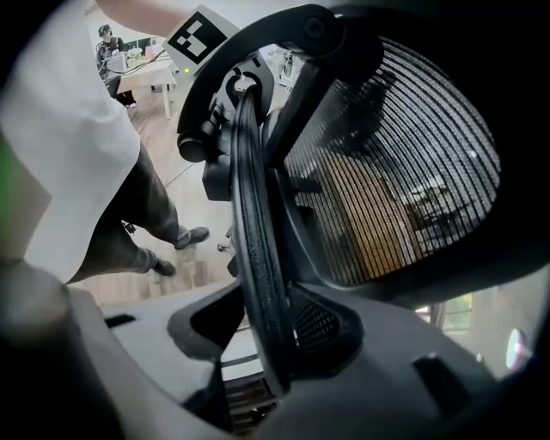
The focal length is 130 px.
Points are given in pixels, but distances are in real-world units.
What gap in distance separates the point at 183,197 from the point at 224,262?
26.36 inches

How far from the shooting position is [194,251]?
35.38 inches

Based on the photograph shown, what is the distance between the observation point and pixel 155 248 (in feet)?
2.612

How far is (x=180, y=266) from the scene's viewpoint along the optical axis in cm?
82.2

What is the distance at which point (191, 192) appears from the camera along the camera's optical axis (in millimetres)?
1040

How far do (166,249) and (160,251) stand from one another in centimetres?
5.3

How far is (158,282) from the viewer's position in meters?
0.718

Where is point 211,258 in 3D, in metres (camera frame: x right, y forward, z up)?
(-0.458, 0.926, -0.300)

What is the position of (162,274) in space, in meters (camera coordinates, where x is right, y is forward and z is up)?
(-0.783, 0.731, -0.399)

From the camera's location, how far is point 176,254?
2.759ft

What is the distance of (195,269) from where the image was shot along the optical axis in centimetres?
85.4

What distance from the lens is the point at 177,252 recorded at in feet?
2.788

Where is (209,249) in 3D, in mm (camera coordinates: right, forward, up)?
(-485, 942, -237)

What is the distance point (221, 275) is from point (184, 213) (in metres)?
0.589

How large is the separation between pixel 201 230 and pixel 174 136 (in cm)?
124.2

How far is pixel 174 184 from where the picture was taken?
1.005 m
